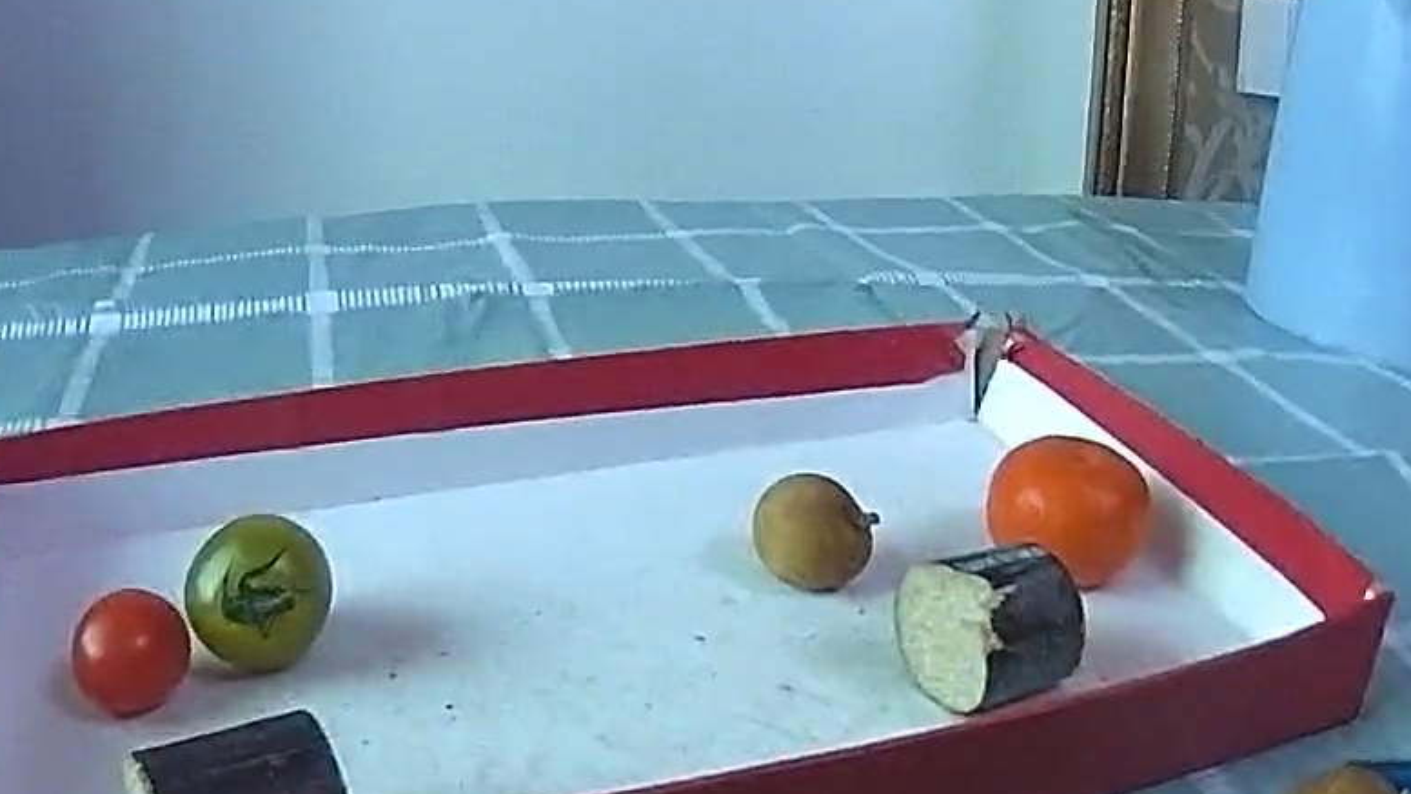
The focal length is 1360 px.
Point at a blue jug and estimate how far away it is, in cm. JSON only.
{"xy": [1397, 235], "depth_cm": 52.1}
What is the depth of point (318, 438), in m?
0.379
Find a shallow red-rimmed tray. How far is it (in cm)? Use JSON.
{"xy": [560, 678], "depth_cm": 30.8}
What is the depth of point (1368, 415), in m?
0.477
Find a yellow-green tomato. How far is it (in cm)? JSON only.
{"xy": [256, 596], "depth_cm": 29.1}
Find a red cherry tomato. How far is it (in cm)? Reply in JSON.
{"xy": [126, 645], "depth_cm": 28.3}
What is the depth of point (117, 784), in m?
0.270
